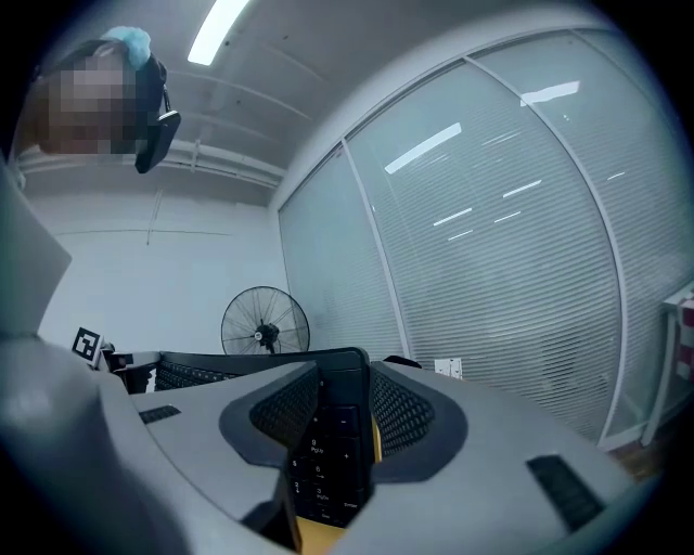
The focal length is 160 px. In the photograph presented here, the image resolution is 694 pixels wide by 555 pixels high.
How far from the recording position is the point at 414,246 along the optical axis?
32.54 inches

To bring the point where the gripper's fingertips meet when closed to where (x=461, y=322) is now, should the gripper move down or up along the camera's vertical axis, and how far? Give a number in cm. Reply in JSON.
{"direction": "down", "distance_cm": 16.2}

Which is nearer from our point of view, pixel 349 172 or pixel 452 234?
pixel 452 234

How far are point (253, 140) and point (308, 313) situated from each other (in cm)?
230.5

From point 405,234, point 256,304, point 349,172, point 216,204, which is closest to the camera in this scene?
point 405,234

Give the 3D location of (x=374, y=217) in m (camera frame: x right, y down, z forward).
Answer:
(0.177, -0.377, 0.990)

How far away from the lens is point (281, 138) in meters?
1.75

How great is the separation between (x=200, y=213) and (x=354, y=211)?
63.88 inches

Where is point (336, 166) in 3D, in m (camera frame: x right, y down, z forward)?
(-0.082, -0.929, 1.220)

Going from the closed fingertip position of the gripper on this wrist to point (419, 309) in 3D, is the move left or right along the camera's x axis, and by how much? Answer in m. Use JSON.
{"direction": "right", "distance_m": 0.388}

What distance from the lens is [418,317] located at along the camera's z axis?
812mm

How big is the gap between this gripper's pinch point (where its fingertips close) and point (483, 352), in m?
0.85

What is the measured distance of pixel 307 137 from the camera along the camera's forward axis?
4.979ft

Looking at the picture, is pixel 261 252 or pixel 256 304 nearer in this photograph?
pixel 256 304

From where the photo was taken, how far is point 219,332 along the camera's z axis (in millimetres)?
1214

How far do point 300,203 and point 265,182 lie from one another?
705 mm

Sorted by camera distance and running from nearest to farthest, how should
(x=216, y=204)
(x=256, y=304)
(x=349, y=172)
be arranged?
(x=349, y=172) → (x=256, y=304) → (x=216, y=204)

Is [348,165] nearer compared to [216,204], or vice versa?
[348,165]

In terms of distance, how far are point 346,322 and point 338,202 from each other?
0.91 m

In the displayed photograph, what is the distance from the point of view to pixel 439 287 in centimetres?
74.2

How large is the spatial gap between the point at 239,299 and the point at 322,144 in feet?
5.36

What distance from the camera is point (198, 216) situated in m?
1.30

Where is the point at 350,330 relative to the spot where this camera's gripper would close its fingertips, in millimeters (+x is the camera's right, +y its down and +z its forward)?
(38, 322, 1020)

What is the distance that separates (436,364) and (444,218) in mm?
663

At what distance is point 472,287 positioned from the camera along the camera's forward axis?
64.0 cm

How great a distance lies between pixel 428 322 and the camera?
0.77m

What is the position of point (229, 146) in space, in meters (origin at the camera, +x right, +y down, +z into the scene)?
(-1.212, -1.350, 1.208)
